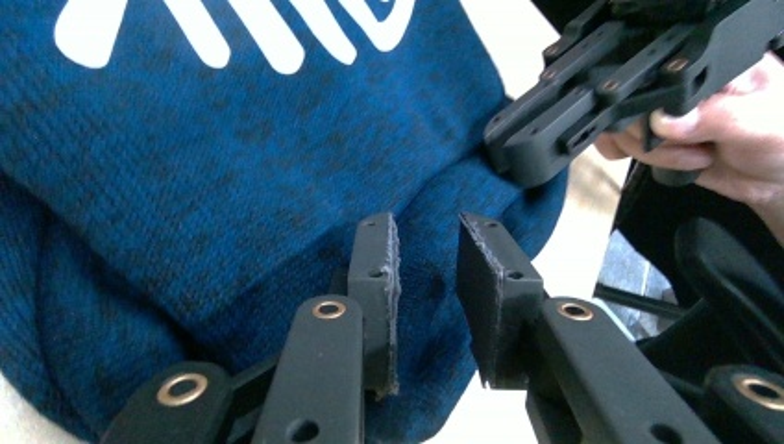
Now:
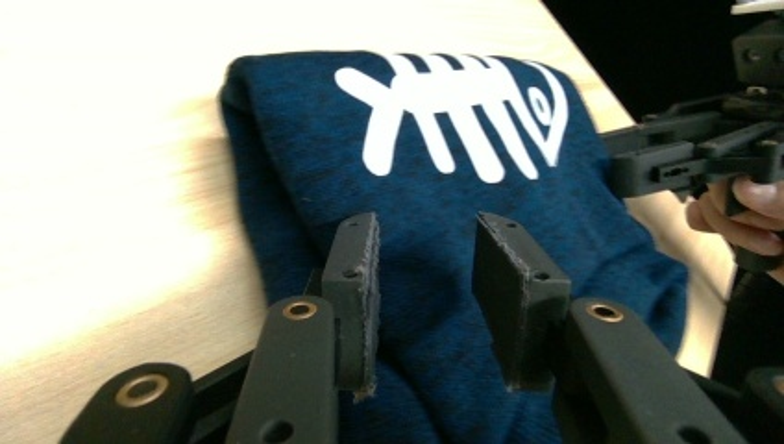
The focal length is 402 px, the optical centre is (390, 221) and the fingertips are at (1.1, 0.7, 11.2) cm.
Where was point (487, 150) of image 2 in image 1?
[281, 31]
